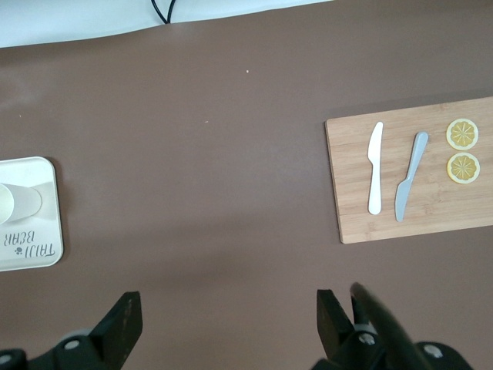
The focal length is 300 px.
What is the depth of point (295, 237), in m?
0.58
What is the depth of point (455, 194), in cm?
55.7
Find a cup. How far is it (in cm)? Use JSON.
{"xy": [19, 200], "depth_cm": 53.1}
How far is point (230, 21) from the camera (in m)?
0.59
